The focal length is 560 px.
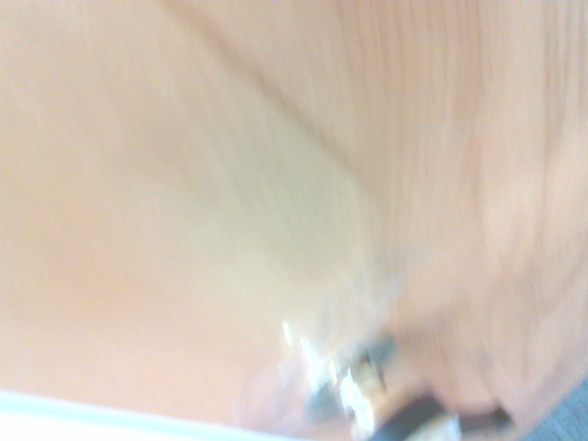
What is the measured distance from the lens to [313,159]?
0.214 meters

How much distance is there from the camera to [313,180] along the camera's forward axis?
0.727ft

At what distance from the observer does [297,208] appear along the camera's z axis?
228 mm
